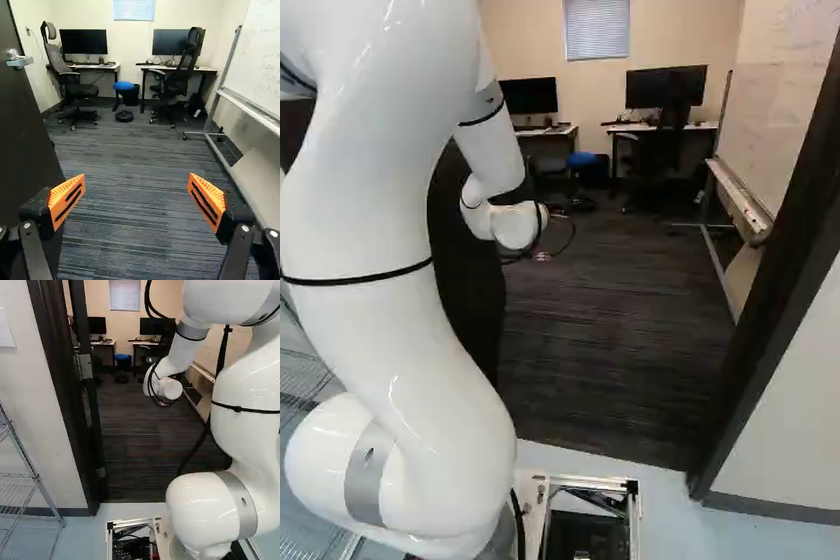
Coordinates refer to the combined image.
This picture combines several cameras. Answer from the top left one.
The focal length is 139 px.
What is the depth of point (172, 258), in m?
0.85
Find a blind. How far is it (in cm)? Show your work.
Location: (134, 9)
Edges: (113, 10), (154, 10)
Span in pixels = 154 - 113 = 41 px
Real span ≈ 69.4 cm
Depth = focal length · real span / span in pixels = 139 · 69.4 / 41 = 235.3 cm
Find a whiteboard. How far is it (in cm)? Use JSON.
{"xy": [279, 63], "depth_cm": 85.5}
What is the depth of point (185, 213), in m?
1.08
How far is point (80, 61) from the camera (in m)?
2.77
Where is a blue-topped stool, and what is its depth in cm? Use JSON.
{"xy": [124, 85], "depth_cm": 207.0}
